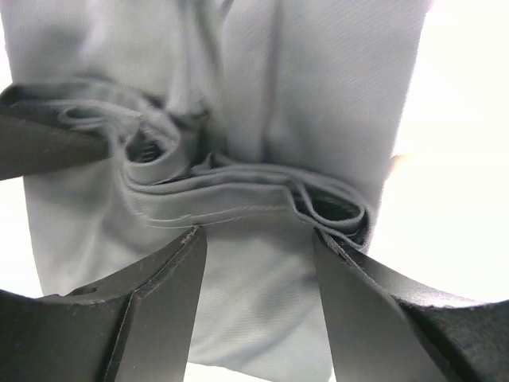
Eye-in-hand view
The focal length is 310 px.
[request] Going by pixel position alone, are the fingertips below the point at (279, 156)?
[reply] Yes.
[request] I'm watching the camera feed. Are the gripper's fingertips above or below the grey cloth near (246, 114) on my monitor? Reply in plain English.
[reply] The gripper's fingertips appear below the grey cloth near (246, 114) in the photo.
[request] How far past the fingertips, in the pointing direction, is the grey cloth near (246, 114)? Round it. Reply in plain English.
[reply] About 3 cm.
